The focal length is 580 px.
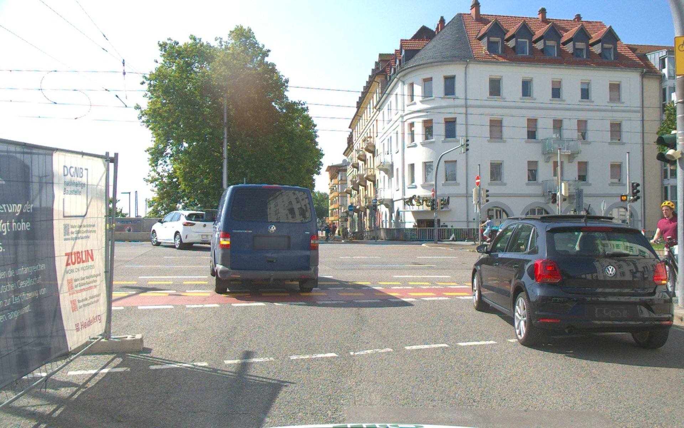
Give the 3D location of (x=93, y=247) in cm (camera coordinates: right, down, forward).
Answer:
(-251, 35, 569)

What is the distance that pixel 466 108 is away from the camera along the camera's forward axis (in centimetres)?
4785

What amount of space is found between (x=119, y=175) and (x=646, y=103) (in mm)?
54071

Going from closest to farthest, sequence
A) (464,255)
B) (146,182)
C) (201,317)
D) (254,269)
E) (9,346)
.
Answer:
(9,346) → (201,317) → (254,269) → (464,255) → (146,182)

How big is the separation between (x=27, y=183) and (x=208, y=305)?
4803 millimetres

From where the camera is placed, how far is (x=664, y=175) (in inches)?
2017

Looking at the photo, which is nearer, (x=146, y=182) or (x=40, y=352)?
(x=40, y=352)

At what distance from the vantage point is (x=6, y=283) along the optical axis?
4.11 m

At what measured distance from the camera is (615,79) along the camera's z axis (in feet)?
166

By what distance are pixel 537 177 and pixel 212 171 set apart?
2702cm

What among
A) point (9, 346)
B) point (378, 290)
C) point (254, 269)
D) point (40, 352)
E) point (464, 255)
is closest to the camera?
point (9, 346)

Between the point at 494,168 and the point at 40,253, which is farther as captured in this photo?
the point at 494,168

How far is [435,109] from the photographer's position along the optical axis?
4833 cm

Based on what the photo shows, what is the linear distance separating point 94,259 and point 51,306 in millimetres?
921

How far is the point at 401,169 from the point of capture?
2043 inches

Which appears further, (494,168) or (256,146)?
(494,168)

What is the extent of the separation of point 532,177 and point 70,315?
49924 mm

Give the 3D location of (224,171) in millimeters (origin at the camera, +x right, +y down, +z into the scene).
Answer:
(-9464, -2864, 44165)

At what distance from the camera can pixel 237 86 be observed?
140 feet

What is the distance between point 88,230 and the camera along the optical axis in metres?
5.58

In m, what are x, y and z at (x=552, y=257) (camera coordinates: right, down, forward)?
(2.24, 0.49, 6.31)

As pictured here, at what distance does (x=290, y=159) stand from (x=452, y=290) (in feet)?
119

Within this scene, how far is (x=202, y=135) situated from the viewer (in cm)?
4336
